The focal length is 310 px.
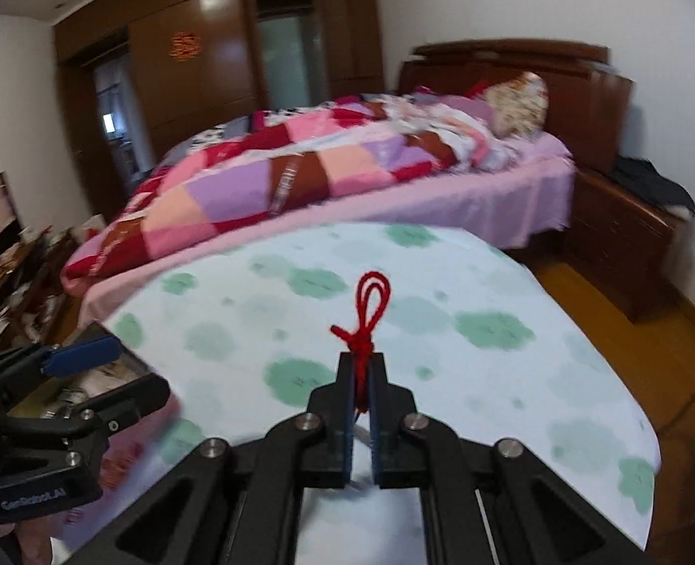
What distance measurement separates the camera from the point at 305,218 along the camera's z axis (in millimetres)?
815

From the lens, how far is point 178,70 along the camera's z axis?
2119 millimetres

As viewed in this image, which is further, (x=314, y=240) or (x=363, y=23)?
(x=363, y=23)

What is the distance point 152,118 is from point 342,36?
82.73 inches

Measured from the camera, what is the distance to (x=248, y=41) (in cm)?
220.1

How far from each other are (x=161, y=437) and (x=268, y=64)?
4.044 meters

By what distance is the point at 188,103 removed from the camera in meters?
2.376

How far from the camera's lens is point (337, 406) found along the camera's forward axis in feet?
0.284

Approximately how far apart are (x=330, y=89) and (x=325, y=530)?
10.941ft

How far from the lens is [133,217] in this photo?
31.85 inches

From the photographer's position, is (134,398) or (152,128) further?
(152,128)

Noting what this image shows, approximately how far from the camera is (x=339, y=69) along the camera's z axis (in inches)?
103.00

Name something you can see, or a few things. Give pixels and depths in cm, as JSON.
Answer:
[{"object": "green-flowered tablecloth", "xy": [492, 393], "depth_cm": 19.6}]

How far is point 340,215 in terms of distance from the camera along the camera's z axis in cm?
82.5

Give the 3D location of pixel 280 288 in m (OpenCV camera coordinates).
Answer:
(-0.073, 0.006, 0.329)

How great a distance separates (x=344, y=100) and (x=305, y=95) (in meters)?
1.957

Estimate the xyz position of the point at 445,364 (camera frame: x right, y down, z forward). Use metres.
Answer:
(0.076, 0.064, 0.225)

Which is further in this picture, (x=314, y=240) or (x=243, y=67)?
(x=243, y=67)
